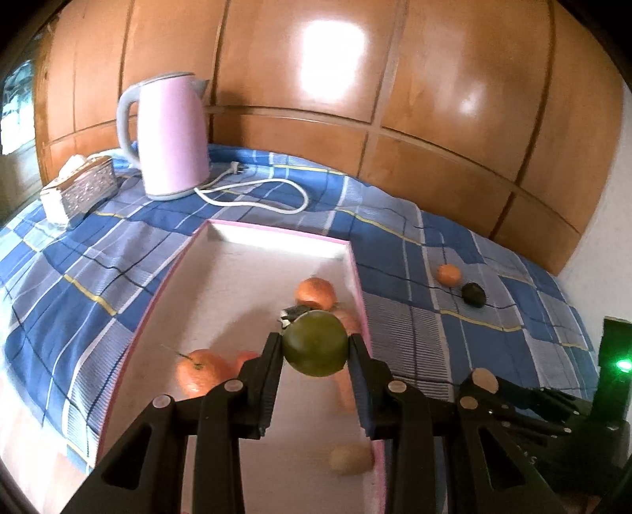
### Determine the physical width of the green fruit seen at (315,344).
Just about 3.1cm.

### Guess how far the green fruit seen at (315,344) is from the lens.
That's 10.5cm.

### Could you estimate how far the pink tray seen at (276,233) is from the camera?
Around 29.4cm.

